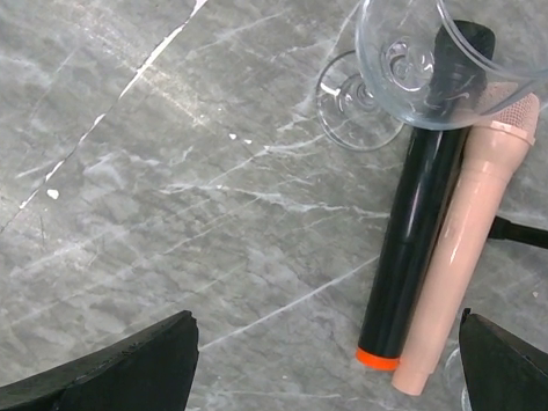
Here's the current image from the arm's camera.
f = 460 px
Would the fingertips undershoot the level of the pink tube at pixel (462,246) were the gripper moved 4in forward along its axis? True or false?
True
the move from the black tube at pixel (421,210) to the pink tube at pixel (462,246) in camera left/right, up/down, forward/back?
1.2in right, 1.0in down, 0.4in forward
